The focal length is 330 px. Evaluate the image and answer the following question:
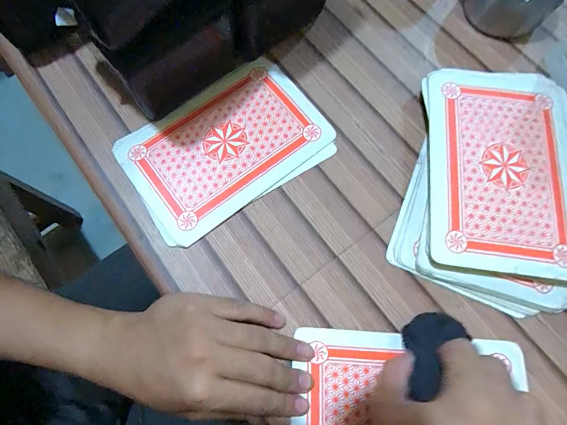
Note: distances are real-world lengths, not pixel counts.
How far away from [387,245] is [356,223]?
0.033m

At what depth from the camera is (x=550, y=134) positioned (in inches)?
12.95

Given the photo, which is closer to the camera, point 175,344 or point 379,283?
point 175,344

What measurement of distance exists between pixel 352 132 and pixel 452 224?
0.404 ft

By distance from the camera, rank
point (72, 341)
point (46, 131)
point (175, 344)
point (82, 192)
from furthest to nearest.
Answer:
point (82, 192) → point (46, 131) → point (72, 341) → point (175, 344)

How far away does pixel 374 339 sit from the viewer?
28.0cm

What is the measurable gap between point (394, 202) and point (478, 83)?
0.144m

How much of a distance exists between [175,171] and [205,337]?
0.497 ft

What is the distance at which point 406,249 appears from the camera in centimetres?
30.1

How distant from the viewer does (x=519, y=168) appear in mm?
312

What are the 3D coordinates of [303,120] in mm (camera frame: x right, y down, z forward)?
(18, -91, 328)

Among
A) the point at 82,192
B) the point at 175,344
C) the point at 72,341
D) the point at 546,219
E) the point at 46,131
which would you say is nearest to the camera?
the point at 175,344

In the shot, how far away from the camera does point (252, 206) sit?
30.1 cm

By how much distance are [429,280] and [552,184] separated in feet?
0.451

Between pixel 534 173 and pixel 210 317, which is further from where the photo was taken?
pixel 534 173

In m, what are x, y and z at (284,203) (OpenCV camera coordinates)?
(0.000, -0.009, 0.308)

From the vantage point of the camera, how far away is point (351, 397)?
0.871ft

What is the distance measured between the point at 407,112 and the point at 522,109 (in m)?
0.098

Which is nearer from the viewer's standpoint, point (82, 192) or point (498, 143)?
point (498, 143)

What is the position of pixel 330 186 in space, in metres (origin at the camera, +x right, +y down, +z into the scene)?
(0.043, -0.025, 0.317)

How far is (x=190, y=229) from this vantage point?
0.287 meters

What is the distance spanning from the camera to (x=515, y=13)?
36.3 centimetres

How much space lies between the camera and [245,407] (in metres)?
0.228
